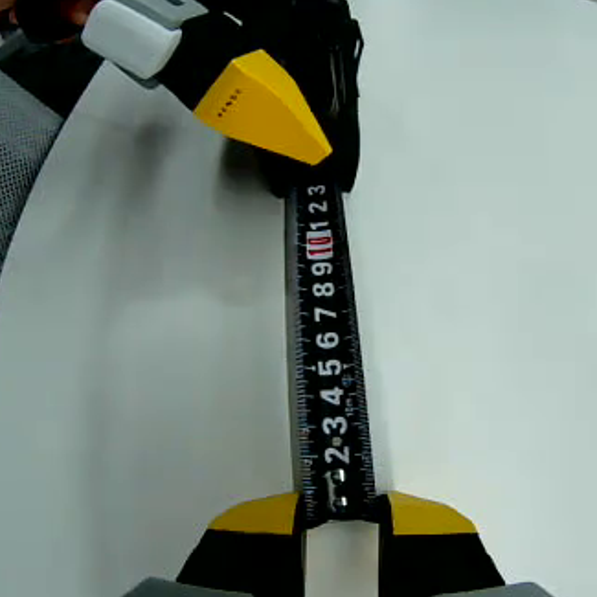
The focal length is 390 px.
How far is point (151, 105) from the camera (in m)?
0.211
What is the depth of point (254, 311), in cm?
15.1
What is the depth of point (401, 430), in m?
0.132
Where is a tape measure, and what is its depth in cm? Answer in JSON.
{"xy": [333, 474], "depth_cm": 10.6}
